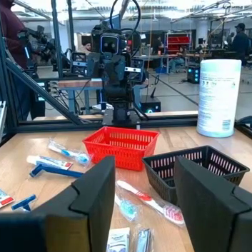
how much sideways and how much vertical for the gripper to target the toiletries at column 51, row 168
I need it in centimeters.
16.9 centimeters left and 20.1 centimeters down
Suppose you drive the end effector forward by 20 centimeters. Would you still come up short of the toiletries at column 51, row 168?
yes
